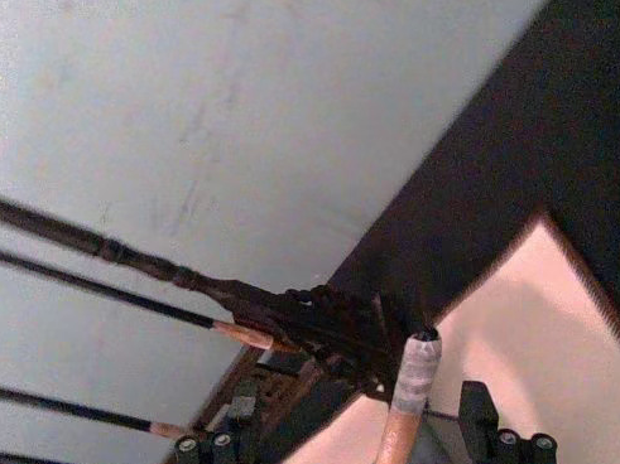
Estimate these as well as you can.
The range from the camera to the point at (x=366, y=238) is 46 cm.
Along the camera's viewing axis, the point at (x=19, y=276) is 50 cm out.
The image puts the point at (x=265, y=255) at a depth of 49 cm.
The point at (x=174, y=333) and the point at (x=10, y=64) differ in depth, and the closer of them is the point at (x=10, y=64).
